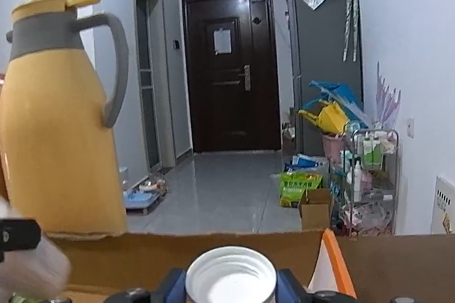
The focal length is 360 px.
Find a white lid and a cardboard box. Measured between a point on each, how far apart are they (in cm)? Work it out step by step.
White lid: at (230, 281), depth ≈ 14.7 cm
Cardboard box: at (316, 202), depth ≈ 199.4 cm
Offset in the image plane ≈ 48.0 cm
Depth offset = 199.4 − 14.7 = 184.7 cm
Distance = √(offset in the image plane² + depth offset²) = √(48.0² + 184.7²) = 190.8 cm
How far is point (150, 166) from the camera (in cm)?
380.0
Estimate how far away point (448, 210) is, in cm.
107.0
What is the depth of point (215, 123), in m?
4.587
